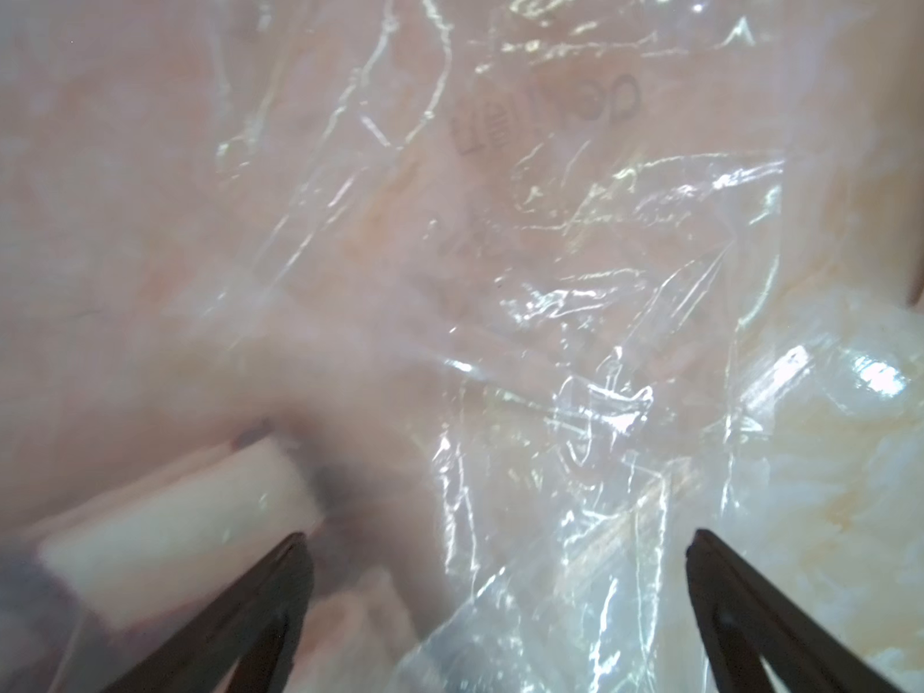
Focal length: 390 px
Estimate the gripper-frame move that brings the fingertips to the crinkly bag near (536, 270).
Right: 0.6 inches, then up: 1.9 inches, then forward: 2.7 inches.

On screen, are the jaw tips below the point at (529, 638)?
No.

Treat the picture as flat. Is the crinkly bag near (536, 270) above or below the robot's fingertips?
Above.

